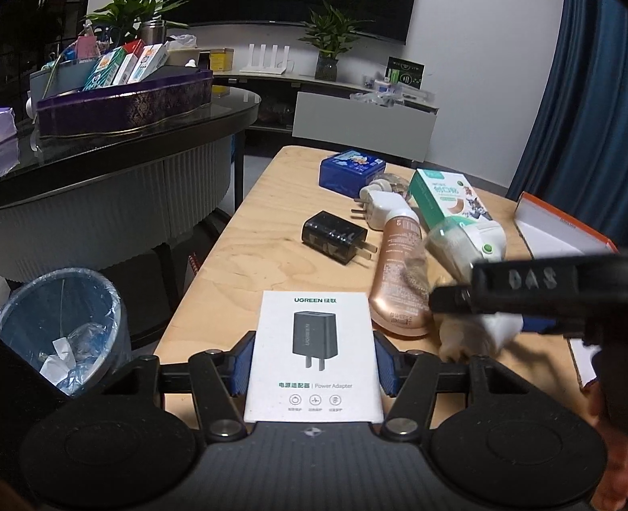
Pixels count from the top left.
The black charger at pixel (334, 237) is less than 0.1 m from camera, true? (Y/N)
N
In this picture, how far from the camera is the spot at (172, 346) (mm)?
~145 mm
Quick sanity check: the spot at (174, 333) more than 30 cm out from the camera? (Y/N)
N
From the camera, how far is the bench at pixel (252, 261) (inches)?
~8.4 in
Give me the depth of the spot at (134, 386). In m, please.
~0.076 m
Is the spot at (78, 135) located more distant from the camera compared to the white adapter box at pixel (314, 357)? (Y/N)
Y
